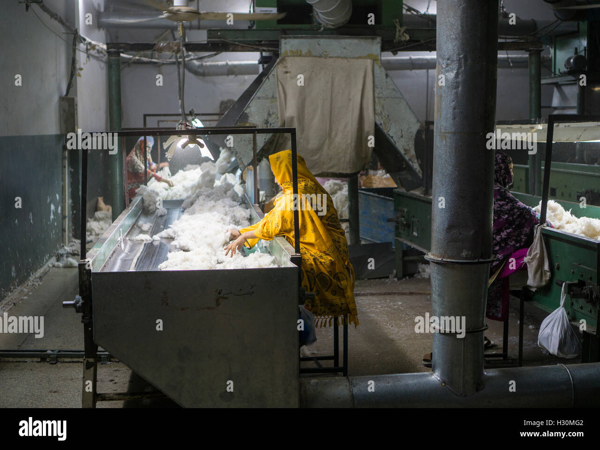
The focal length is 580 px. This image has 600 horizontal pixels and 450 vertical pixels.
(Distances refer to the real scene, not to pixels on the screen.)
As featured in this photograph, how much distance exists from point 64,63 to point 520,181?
22.9ft

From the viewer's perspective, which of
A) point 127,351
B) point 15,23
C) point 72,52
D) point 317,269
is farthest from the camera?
point 72,52

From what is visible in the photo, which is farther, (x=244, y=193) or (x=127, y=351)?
(x=244, y=193)

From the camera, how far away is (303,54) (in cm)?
684

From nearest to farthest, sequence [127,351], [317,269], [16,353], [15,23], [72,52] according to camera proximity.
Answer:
1. [127,351]
2. [317,269]
3. [16,353]
4. [15,23]
5. [72,52]

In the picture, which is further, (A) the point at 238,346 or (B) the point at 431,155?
(B) the point at 431,155

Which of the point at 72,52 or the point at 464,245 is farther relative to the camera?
the point at 72,52

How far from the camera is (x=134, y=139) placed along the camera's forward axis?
943 cm

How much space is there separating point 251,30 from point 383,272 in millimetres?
3402

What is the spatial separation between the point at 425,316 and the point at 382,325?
1.79 feet

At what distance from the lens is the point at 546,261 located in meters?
4.14

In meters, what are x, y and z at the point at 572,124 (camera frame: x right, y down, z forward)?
(2.28, -0.84, 4.89)

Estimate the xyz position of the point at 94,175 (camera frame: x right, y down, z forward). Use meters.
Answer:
(-3.68, -0.88, 10.47)

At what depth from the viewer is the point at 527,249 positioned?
4.39m

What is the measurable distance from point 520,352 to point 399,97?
3.67 metres

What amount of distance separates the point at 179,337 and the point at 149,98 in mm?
10130

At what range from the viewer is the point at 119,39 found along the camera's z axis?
11796 millimetres

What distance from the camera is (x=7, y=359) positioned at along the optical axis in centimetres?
469

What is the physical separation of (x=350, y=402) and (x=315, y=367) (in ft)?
3.13

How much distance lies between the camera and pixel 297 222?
3.43 metres

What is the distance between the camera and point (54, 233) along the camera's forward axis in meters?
8.14

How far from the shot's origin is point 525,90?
13287mm

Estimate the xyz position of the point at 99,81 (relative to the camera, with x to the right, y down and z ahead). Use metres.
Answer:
(-3.69, -2.64, 10.74)
